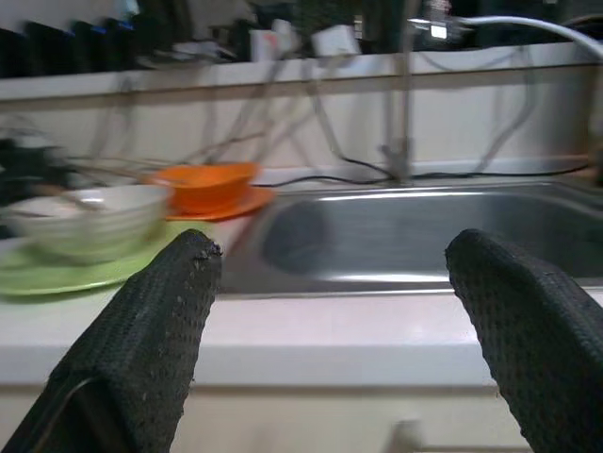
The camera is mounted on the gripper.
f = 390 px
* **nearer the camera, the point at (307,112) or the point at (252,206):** the point at (252,206)
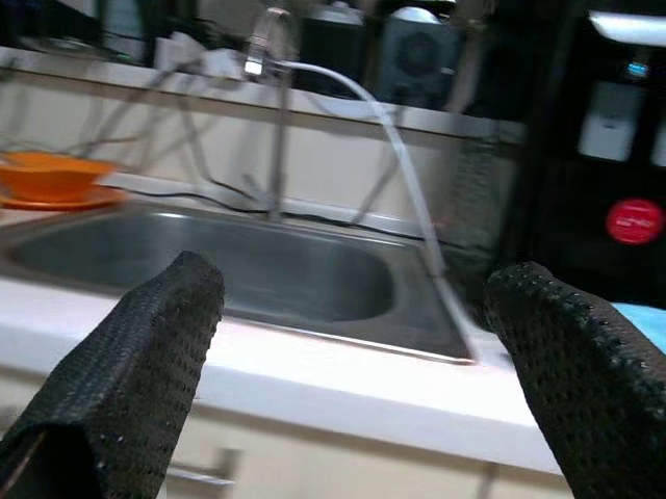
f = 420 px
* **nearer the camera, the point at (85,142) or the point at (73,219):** the point at (73,219)
